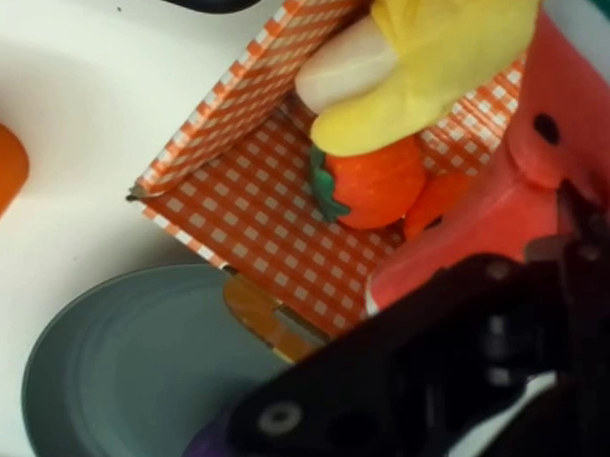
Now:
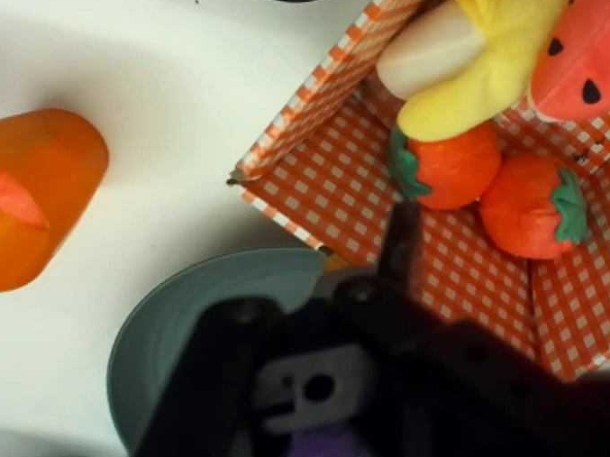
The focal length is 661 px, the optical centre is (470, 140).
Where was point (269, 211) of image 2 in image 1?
[171, 228]
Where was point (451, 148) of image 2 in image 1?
[369, 167]
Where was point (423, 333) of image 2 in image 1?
on the gripper
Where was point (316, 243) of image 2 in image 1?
[221, 263]
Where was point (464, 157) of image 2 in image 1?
[382, 177]
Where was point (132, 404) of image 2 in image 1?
[50, 421]
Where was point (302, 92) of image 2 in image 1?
[202, 108]
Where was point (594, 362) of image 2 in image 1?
hidden
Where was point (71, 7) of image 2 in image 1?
out of view
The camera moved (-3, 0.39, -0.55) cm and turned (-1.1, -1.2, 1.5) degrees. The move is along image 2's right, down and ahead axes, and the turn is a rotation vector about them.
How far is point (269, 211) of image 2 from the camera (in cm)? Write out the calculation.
Same point in image 1: (171, 228)
Lens distortion: small
Corrected for the turn = (171, 228) rotated by (1.1, 1.2, -1.5) degrees = (190, 222)
Shift in x = 190 − 269 = -79 px
Pixels from centre = 190 − 470 = -280 px
Depth = (focal length × move right − pixels from centre × move ahead) / shift = (661 × (-3) − (-280) × (-0.55)) / (-79) = (-1983 − 154) / (-79) = -2137 / (-79) = 27.1 cm
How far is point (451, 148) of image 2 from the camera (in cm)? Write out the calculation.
Same point in image 1: (369, 167)
Lens distortion: small
Corrected for the turn = (369, 167) rotated by (1.1, 1.2, -1.5) degrees = (384, 157)
Shift in x = 384 − 451 = -67 px
Pixels from centre = 384 − 470 = -86 px
Depth = (focal length × move right − pixels from centre × move ahead) / shift = (661 × (-3) − (-86) × (-0.55)) / (-67) = (-1983 − 47.3) / (-67) = -2030.3 / (-67) = 30.3 cm
